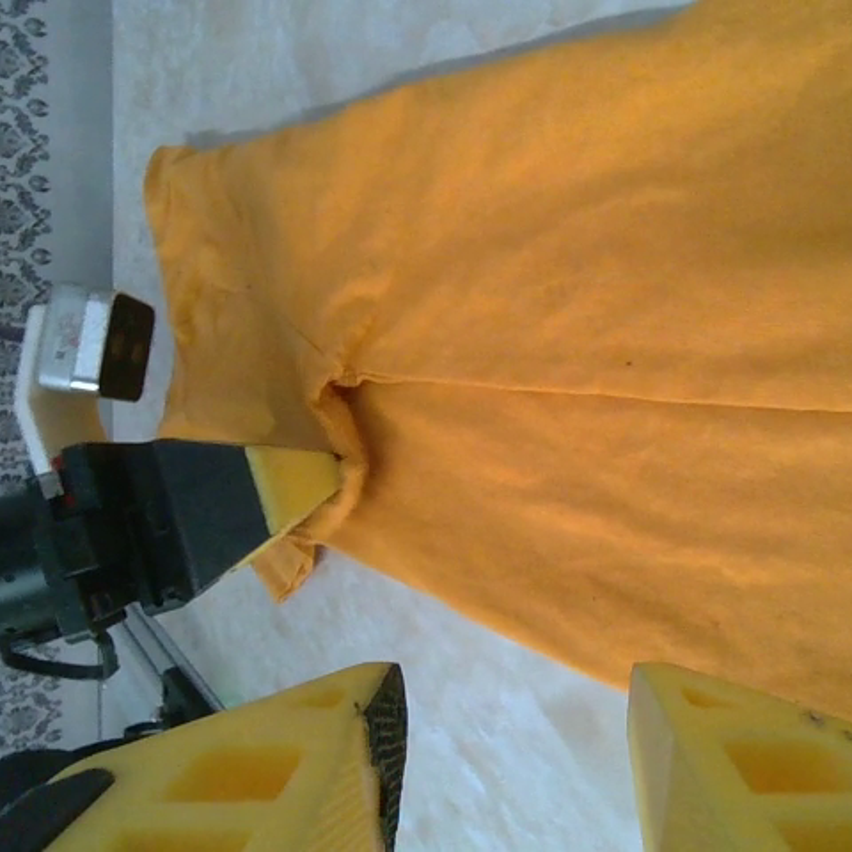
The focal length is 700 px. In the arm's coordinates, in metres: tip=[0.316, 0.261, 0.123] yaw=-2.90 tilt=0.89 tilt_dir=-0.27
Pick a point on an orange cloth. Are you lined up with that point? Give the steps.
Orange cloth: at (675, 327)
Spot straight below the gripper: (847, 559)
Error right in the picture ~ -0.045 m
Error up in the picture ~ 0.059 m
Picture right, in the arm's axes = (cos(yaw), sin(yaw)) = (cos(-2.90), sin(-2.90)) = (-0.971, -0.239)
Picture up, in the arm's axes = (-sin(yaw), cos(yaw)) = (0.239, -0.971)
Move = error right * picture right + error up * picture up = -0.045 * (-0.971, -0.239) + 0.059 * (0.239, -0.971) = (0.058, -0.047) m
New position = tip + move = (0.316, 0.261) + (0.058, -0.047) = (0.374, 0.214) m
Distance to move = sqrt(0.058**2 + (-0.047)**2) = 0.075 m
Lined up (within 0.02 m)? 0.075 >= 0.02, so no
